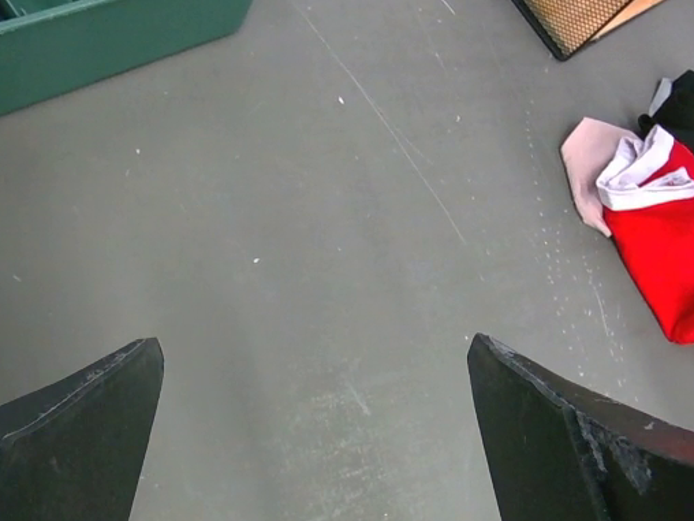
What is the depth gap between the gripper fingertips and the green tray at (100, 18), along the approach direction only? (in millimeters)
222mm

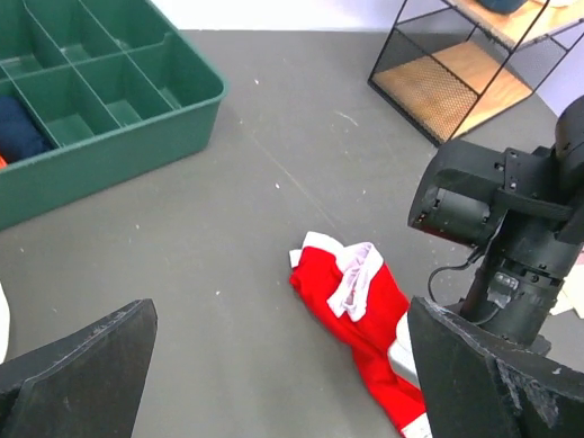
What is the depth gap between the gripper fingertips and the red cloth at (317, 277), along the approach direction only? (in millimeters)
184mm

